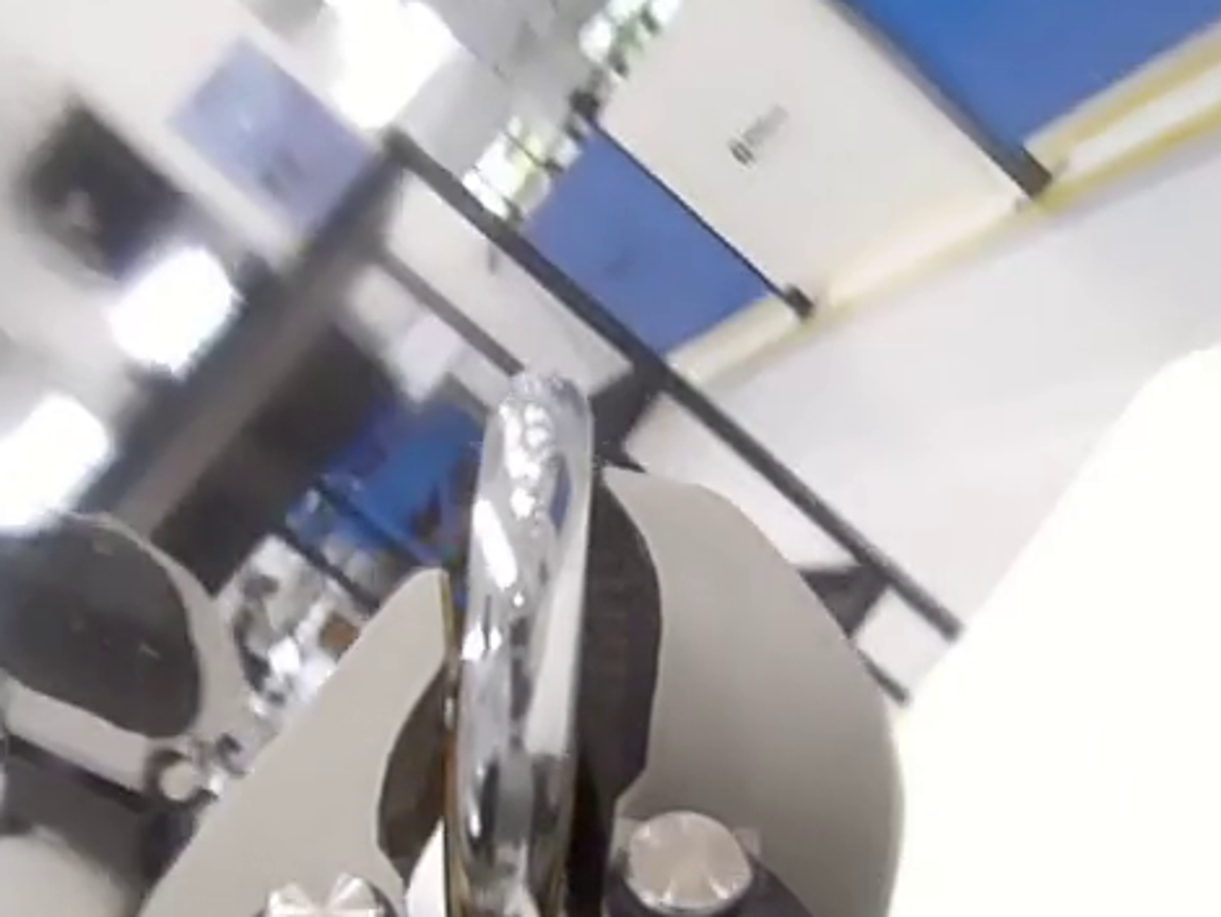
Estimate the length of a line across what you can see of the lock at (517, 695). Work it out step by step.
Real span ≈ 1.0 cm
Edges: (451, 691), (578, 700)
Span in pixels = √((578 - 451)² + (700 - 691)²) = 127 px
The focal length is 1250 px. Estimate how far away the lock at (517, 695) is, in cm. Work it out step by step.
Distance = focal length · real span / span in pixels = 1250 · 1.0 / 127 = 9.8 cm
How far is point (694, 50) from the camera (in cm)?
327.4
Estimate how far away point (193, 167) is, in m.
2.916
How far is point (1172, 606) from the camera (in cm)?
51.6
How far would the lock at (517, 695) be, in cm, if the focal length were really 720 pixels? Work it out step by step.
Distance = focal length · real span / span in pixels = 720 · 1.0 / 127 = 5.7 cm
